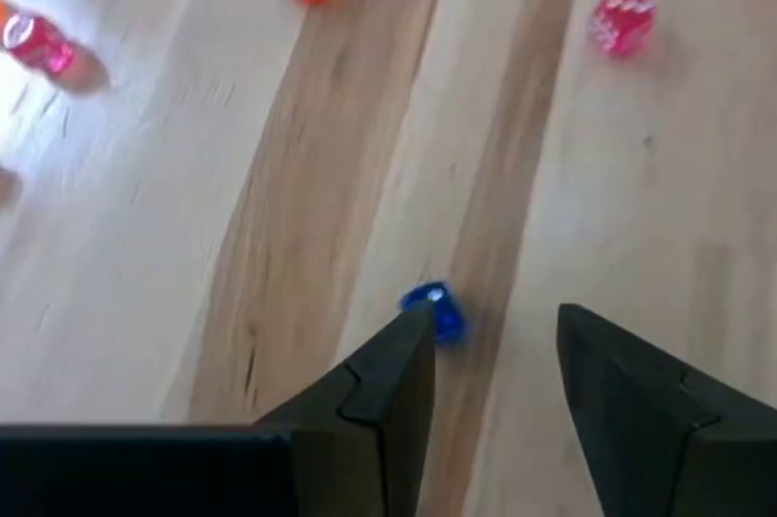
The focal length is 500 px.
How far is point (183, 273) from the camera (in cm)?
15.0
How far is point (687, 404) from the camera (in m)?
0.06
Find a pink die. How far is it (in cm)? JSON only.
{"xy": [622, 22], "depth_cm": 14.7}
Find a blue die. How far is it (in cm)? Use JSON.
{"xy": [449, 319], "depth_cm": 13.5}
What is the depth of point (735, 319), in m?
0.13
